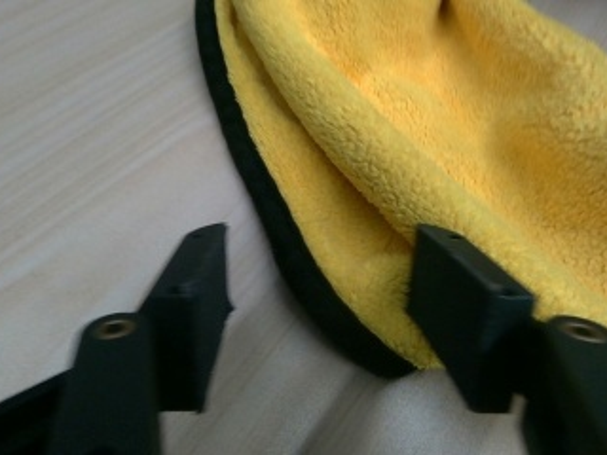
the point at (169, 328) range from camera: 69 mm.
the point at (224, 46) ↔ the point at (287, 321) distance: 113 mm.
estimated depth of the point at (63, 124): 148 mm.
